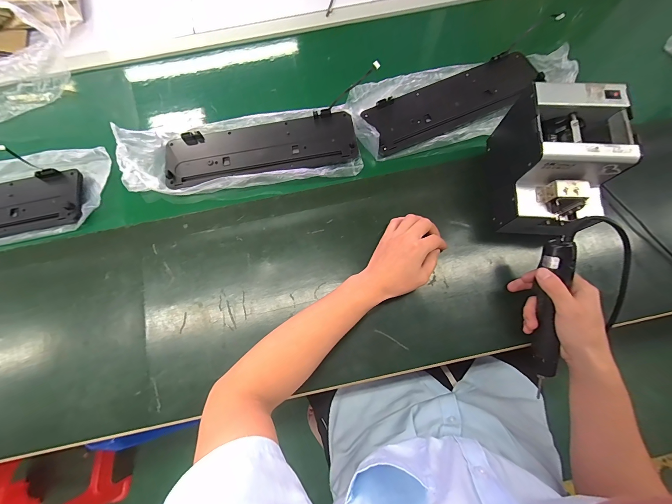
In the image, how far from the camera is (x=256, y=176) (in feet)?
1.686

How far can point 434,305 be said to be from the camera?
1.549 ft

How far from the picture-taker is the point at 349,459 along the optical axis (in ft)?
1.598

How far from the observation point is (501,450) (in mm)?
435

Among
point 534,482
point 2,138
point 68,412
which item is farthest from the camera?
point 2,138

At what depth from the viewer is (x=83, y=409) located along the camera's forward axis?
44.1cm

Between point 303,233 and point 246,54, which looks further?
point 246,54

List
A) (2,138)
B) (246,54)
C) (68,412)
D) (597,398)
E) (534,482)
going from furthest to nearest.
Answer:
(2,138)
(246,54)
(68,412)
(597,398)
(534,482)

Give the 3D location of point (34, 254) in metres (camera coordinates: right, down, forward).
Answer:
(-0.530, 0.004, 0.503)

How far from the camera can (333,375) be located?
0.442 m

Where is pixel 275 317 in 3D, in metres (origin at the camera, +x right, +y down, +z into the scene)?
(-0.100, 0.107, 0.471)

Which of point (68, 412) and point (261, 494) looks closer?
point (261, 494)

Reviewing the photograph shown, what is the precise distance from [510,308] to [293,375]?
348 mm

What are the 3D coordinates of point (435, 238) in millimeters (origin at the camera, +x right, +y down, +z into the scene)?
(156, -21, 451)

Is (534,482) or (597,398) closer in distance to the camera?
(534,482)

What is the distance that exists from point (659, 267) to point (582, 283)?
0.206 m

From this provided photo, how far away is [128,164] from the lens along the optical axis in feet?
1.665

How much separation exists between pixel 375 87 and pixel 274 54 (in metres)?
0.244

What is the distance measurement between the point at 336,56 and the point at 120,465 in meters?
1.358

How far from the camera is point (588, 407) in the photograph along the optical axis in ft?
1.285

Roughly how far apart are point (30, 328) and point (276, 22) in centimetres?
78.8

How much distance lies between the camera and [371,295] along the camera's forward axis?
424mm

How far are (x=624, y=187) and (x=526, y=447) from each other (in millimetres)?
665
